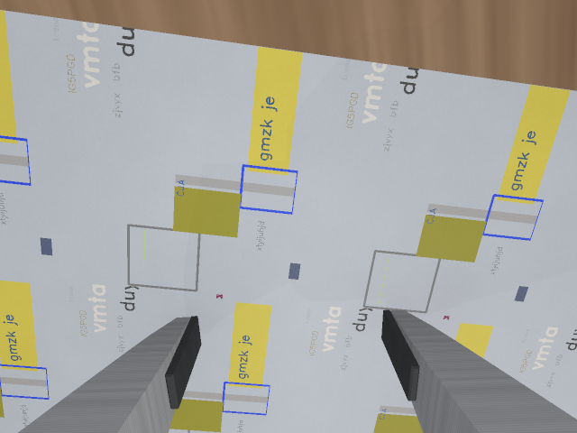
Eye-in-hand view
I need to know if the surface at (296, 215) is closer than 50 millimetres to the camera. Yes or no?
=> No
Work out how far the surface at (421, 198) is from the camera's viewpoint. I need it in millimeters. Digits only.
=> 106
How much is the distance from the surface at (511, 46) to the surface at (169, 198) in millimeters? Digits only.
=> 110
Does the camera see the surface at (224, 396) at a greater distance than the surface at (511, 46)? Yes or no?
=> Yes
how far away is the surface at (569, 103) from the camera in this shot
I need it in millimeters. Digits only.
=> 100
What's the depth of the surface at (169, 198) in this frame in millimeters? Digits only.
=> 104
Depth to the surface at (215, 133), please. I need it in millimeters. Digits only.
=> 99
